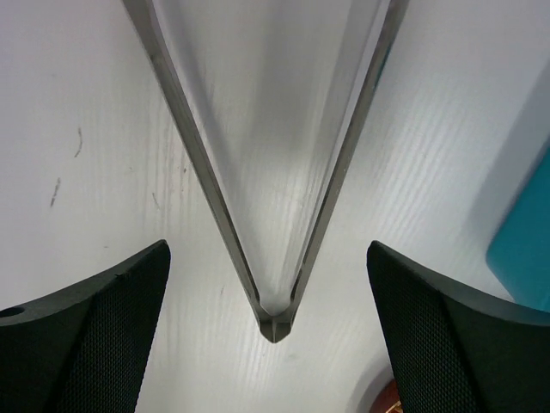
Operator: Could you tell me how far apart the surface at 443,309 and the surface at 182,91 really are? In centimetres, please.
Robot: It's about 16 cm.
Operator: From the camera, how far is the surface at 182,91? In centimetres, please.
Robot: 18 cm or so.
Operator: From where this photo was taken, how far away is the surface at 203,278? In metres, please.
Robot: Approximately 0.24 m.
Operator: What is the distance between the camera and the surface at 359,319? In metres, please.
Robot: That's 0.25 m.
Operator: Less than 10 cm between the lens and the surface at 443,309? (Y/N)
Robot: Y
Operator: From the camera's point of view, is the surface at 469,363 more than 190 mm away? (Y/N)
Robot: N
